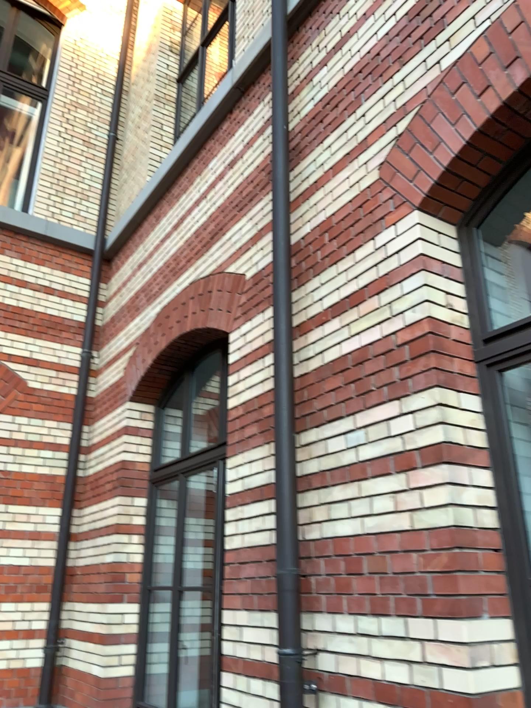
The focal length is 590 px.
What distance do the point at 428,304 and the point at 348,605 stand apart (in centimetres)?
121

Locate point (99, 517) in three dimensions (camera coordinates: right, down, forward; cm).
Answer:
(-128, 132, 457)

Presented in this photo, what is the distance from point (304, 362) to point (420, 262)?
2.37 ft

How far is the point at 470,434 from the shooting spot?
2174mm

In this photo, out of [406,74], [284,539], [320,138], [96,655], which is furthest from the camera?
[96,655]

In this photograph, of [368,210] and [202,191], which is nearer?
[368,210]

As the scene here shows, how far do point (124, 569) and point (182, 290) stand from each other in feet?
7.16

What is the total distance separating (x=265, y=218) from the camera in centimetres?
348

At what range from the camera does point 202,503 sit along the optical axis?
4.02 m

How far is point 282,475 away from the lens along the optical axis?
2557mm

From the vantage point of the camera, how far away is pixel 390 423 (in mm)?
2311

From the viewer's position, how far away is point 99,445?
15.7 ft

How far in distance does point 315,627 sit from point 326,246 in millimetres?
1722

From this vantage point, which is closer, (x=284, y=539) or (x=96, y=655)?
(x=284, y=539)

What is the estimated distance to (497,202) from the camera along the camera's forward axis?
2.65 m

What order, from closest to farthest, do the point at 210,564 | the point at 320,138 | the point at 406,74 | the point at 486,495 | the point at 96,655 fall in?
the point at 486,495 < the point at 406,74 < the point at 320,138 < the point at 210,564 < the point at 96,655

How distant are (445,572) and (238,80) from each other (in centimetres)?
360

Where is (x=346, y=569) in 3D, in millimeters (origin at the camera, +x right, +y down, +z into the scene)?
(317, 869, 2297)

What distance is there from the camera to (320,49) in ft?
11.1

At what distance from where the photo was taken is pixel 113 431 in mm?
4871

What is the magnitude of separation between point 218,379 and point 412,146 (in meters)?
2.08

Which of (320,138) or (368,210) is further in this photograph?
(320,138)

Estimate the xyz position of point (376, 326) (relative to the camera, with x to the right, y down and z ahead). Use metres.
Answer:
(0.47, -0.09, 2.50)
